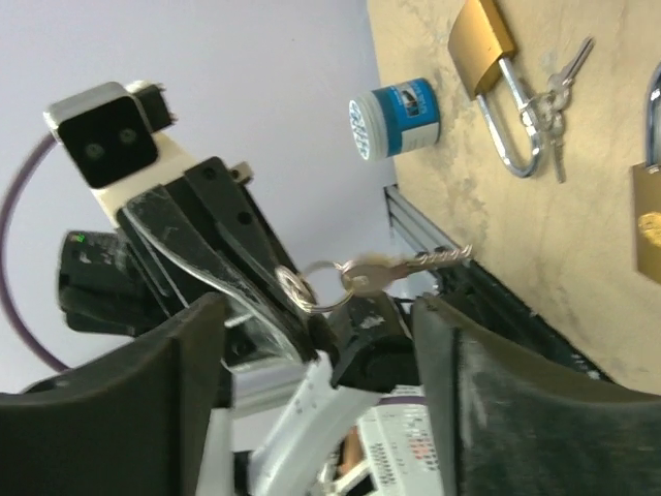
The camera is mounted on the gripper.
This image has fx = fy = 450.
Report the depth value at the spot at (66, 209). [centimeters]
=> 59.5 centimeters.
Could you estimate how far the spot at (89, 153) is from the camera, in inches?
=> 8.9 inches.
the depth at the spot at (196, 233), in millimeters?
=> 214 millimeters.
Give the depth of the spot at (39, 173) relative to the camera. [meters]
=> 0.569 meters.
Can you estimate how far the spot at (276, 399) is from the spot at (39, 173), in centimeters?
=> 48.1 centimeters.
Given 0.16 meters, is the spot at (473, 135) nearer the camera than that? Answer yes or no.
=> No.
